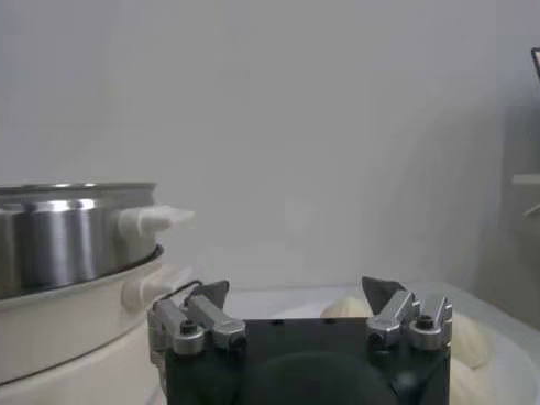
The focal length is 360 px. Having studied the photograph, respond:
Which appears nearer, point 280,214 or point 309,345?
point 309,345

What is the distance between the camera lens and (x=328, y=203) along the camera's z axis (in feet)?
2.388

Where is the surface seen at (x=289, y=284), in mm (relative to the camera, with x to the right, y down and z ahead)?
(41, 167, 737)

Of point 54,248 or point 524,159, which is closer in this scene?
point 54,248

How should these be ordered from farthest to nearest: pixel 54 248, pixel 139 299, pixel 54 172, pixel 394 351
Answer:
pixel 54 172, pixel 139 299, pixel 54 248, pixel 394 351

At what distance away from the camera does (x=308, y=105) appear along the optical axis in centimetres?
71.3

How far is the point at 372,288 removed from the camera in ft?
0.689

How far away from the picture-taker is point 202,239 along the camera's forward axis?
72.7 cm

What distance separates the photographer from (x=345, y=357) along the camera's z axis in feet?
0.434

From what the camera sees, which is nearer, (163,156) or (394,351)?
(394,351)

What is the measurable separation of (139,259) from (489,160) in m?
0.714

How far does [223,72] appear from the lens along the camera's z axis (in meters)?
0.702

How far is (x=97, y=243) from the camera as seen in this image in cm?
29.9

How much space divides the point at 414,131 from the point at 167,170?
0.497 metres

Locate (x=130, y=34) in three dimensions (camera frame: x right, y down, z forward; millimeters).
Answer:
(-259, -312, 689)

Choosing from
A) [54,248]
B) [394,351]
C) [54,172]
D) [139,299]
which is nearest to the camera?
[394,351]

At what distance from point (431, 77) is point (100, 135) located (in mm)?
660

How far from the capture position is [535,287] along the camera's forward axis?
74.9 cm

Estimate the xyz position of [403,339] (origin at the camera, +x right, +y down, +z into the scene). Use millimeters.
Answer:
(56, 58, 148)

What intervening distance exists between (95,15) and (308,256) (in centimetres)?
60.5

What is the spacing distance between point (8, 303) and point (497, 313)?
2.059 feet

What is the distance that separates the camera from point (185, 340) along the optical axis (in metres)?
0.141

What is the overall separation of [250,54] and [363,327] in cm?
64.7
